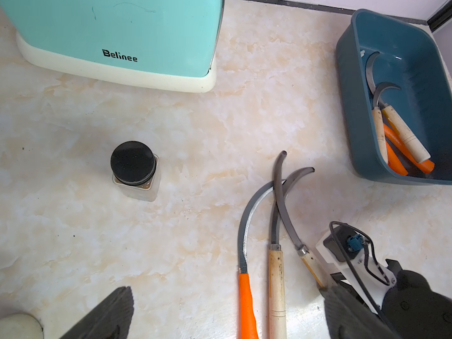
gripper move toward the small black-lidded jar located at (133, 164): left by 9.3 cm, up by 0.3 cm, forward by 13.7 cm
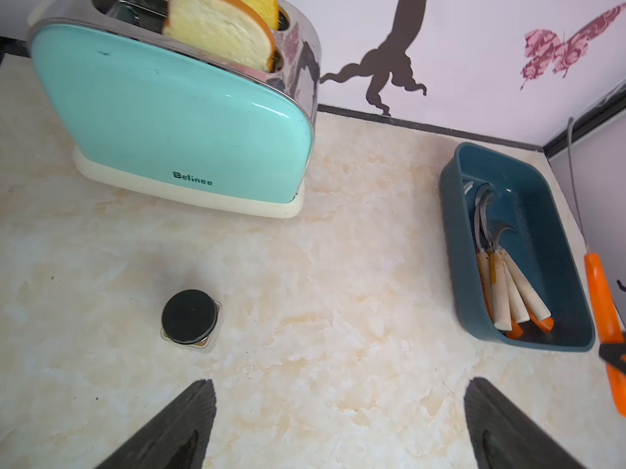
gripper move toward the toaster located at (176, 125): left by 14.9 cm, up by 5.9 cm, forward by 21.3 cm
